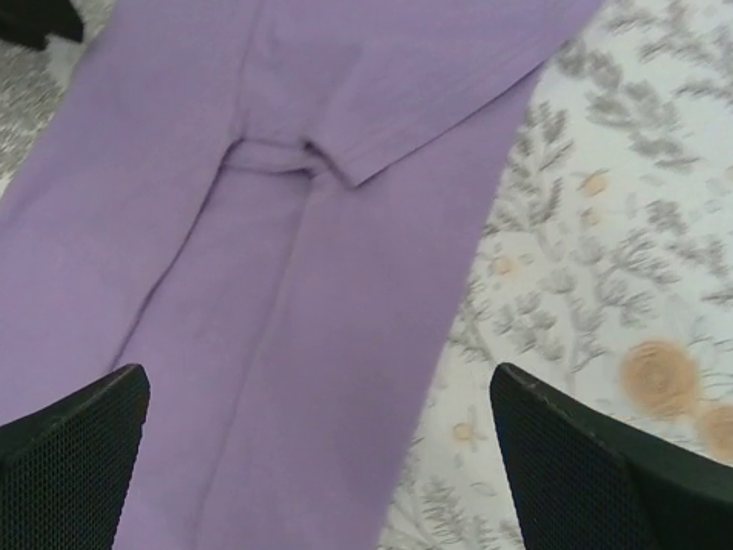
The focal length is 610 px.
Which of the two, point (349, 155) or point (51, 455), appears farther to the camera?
point (349, 155)

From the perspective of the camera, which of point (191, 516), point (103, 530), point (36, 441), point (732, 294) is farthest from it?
point (732, 294)

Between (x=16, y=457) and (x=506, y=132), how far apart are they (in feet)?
1.008

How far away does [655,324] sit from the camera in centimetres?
31.9

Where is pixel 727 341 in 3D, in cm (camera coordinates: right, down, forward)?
(18.3, 3.4, 31.7)

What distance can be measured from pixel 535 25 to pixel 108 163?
25.6 cm

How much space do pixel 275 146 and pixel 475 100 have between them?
0.113 m

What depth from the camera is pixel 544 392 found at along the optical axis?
123mm

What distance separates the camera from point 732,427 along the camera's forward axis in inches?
12.09

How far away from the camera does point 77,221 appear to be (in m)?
0.327

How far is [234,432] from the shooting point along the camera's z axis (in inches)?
11.73

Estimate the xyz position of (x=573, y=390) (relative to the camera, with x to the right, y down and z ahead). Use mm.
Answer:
(105, 59, 311)

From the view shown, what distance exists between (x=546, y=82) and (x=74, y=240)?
279mm

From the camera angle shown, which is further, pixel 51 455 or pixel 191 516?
pixel 191 516

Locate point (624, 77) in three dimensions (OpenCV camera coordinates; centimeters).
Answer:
(14.4, -11.0, 35.1)

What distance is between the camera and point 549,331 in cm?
31.8

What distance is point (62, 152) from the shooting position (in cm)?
33.5

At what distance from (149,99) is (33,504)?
0.298 meters

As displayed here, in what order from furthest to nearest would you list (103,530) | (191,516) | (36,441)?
(191,516) > (103,530) > (36,441)

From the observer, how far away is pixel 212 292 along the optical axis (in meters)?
0.318

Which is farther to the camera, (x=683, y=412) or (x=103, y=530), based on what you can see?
(x=683, y=412)

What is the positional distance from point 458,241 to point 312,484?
0.483 feet

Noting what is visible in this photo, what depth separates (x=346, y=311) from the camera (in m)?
0.313
